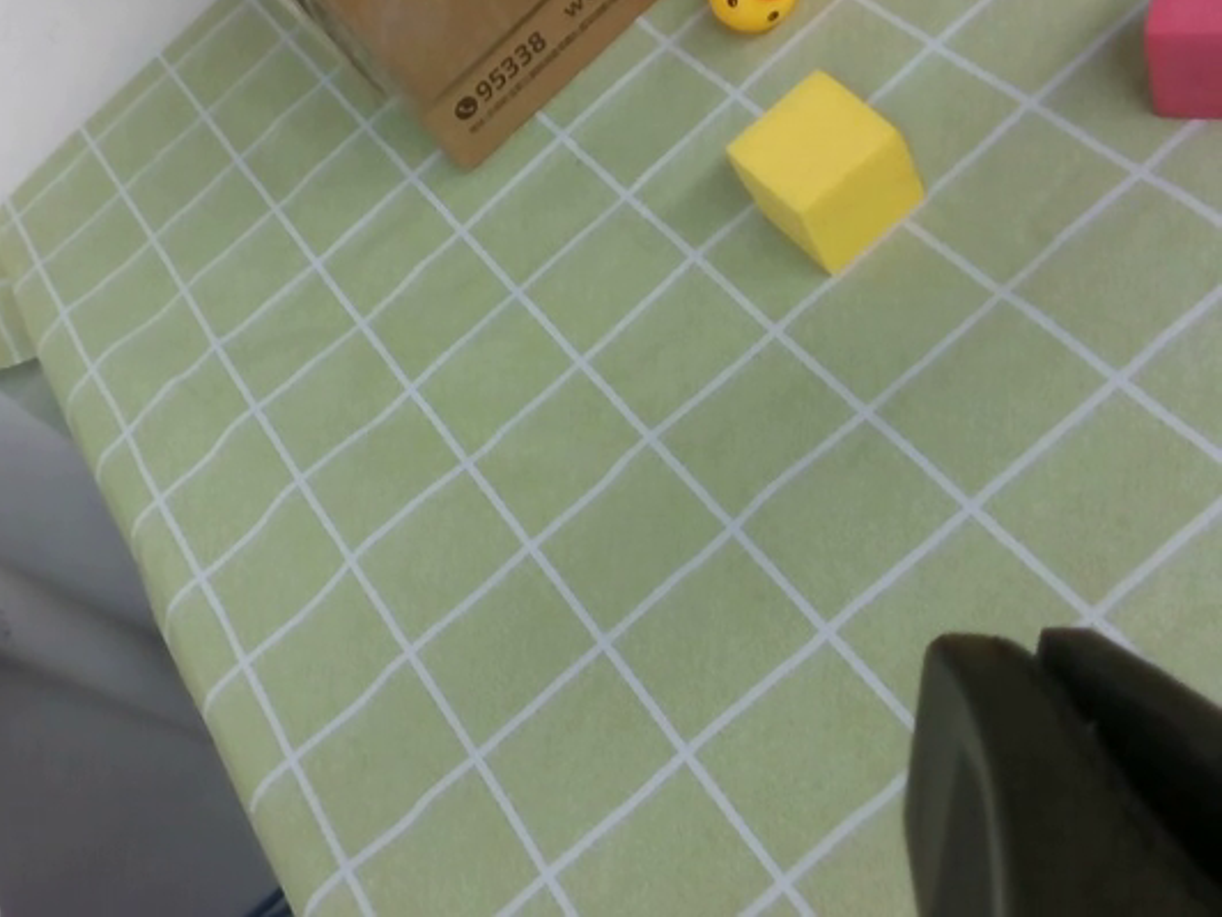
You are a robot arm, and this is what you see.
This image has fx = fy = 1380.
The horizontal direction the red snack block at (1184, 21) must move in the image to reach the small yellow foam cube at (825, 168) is left.
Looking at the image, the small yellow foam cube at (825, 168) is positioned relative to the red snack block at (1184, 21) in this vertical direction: down.
